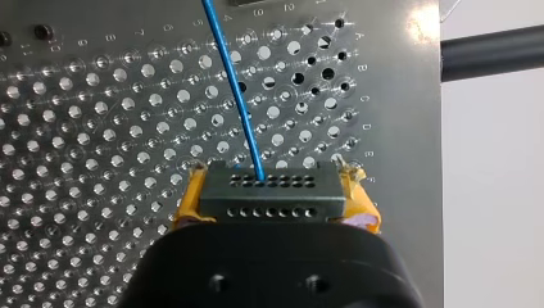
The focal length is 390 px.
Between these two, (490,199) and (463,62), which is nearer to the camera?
(463,62)

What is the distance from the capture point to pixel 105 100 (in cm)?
27.6

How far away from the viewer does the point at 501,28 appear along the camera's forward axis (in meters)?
0.287

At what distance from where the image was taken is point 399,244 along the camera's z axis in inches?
12.54

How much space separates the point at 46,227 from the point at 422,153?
30.1 cm

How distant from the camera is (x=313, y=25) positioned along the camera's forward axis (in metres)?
0.262

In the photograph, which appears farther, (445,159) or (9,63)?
(445,159)

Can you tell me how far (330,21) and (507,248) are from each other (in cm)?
24.3

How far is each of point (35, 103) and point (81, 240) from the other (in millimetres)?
113

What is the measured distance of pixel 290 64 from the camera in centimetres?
27.3

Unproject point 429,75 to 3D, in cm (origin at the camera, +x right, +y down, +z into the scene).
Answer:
(11.0, -6.3, 27.3)

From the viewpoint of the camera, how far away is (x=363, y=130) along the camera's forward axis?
0.289 meters

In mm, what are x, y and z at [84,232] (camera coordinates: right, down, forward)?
(-153, 55, 313)

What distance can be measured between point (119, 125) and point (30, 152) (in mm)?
74

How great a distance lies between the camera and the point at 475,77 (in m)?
0.292

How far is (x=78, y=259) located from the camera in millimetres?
323

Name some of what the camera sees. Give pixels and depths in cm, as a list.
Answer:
- connector (270, 195): 11.2 cm

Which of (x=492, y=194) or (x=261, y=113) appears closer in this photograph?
(x=261, y=113)
